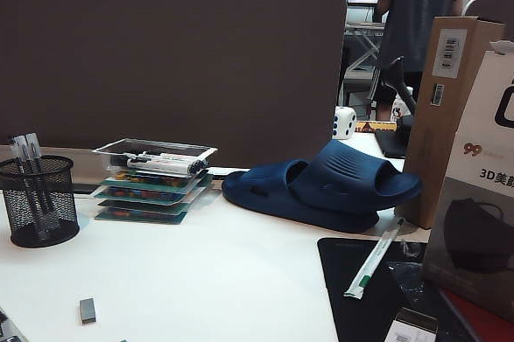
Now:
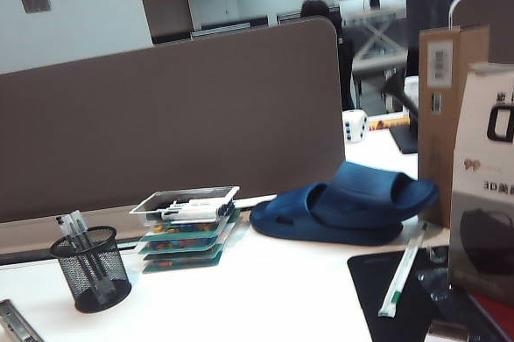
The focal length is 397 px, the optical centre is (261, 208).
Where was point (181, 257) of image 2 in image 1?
[141, 209]
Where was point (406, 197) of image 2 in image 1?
[390, 186]
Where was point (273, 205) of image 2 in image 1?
[249, 175]
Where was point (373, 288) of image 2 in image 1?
[341, 269]
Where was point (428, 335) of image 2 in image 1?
[396, 320]
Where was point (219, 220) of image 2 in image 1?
[189, 179]
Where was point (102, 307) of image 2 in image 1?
[41, 243]
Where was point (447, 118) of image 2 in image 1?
[445, 112]
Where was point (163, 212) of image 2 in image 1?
[129, 158]
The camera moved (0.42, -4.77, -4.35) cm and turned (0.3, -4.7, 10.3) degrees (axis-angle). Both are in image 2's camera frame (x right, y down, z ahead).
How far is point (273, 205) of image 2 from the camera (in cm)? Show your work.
Match in image 1: (249, 175)
Lens distortion: small
Without the rotation = (249, 175) rotated by (-0.3, 4.7, -10.3) degrees = (276, 177)
Shift in y = 177 − 205 = -28 px
Pixels from centre = 177 − 208 = -31 px
Depth = (focal length × move down − pixels from centre × move ahead) ÷ shift = (397 × (-4.77) − (-31) × (-4.35)) ÷ (-28) = (-1893.69 − 134.85) ÷ (-28) = -2028.54 ÷ (-28) = 72.4 cm
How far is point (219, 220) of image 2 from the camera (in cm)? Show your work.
Match in image 1: (189, 179)
Lens distortion: small
Without the rotation = (189, 179) rotated by (-0.3, 4.7, -10.3) degrees = (218, 192)
Shift in y = 192 − 220 = -28 px
Pixels from centre = 192 − 208 = -16 px
Depth = (focal length × move down − pixels from centre × move ahead) ÷ shift = (397 × (-4.77) − (-16) × (-4.35)) ÷ (-28) = (-1893.69 − 69.6) ÷ (-28) = -1963.29 ÷ (-28) = 70.1 cm
